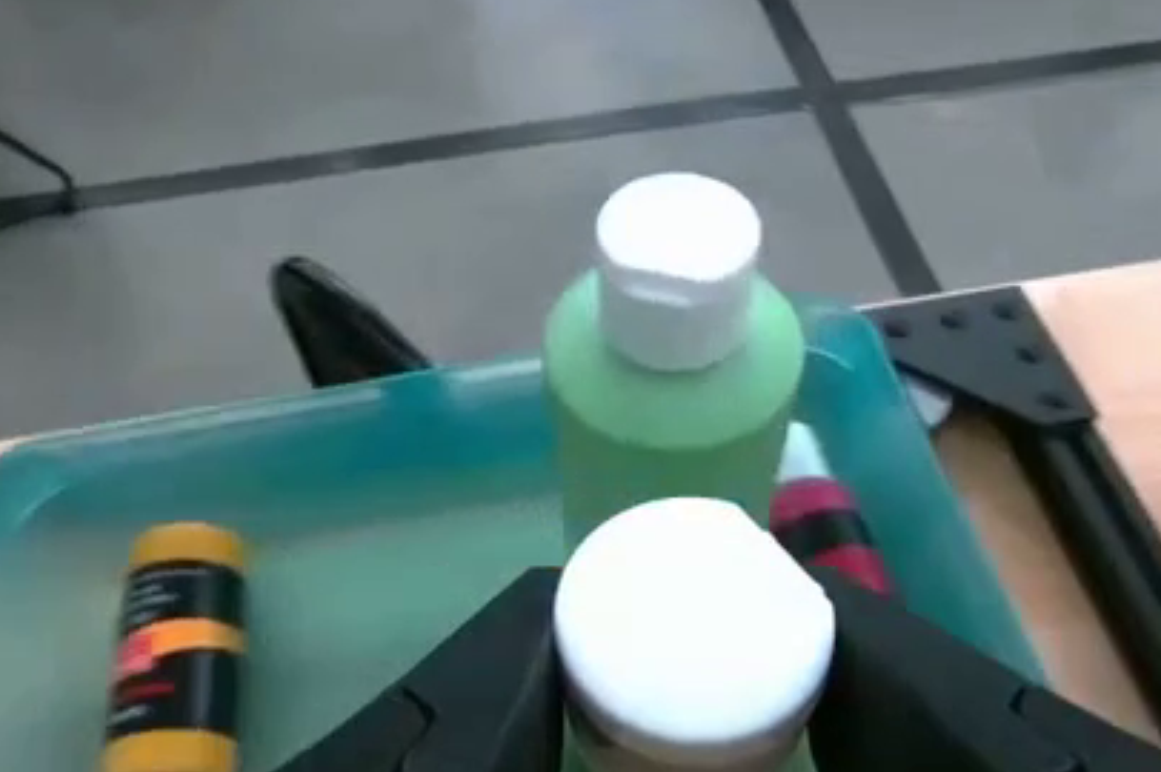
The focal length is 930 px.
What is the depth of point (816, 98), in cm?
187.6
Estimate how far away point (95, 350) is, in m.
1.51
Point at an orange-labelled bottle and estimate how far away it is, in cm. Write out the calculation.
Pixel: (173, 653)
Edge pixels: (116, 658), (241, 665)
Size in pixels = √((241 - 116)² + (665 - 658)²) = 125 px
Actual size ≈ 3.5 cm
Depth = focal length × actual size / size in pixels = 930 × 3.5 / 125 = 26.0 cm
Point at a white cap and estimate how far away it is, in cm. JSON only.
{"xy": [693, 636], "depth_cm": 8.7}
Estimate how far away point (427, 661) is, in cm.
7.9
